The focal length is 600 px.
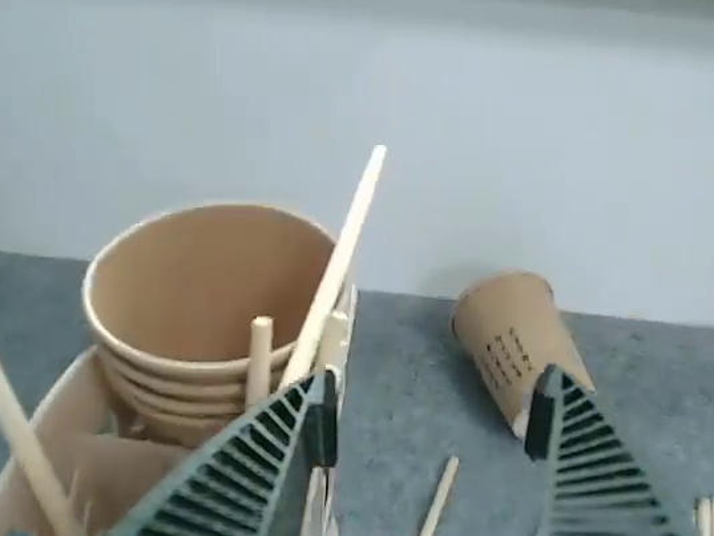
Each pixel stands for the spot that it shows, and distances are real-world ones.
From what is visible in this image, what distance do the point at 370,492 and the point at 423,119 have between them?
235mm

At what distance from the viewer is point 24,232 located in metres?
0.505

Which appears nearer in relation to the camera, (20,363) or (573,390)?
(573,390)

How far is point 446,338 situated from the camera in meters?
0.418

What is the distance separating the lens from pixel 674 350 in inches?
16.59

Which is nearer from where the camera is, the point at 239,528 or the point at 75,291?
the point at 239,528

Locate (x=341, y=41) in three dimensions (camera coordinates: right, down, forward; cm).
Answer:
(-1.0, -14.3, 38.1)

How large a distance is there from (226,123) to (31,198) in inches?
7.23

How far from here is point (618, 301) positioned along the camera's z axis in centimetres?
44.0

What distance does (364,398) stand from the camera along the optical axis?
370 mm

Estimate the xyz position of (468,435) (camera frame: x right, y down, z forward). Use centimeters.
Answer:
(6.6, 9.9, 35.1)

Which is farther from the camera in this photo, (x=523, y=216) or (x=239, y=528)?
(x=523, y=216)

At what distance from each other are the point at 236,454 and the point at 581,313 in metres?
0.399

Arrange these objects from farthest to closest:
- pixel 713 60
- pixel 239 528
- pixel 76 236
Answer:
pixel 76 236, pixel 713 60, pixel 239 528

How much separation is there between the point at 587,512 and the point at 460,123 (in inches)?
13.34

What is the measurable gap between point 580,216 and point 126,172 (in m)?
0.334

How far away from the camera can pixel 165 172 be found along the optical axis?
45.6 cm

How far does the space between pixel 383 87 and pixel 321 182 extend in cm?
8.4

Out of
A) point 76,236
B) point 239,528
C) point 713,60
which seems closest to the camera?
point 239,528

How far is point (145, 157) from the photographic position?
17.84 inches

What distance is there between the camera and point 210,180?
45.2cm

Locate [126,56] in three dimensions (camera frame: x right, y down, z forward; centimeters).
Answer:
(-15.4, -14.2, 41.5)

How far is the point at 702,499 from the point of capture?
1.068 feet
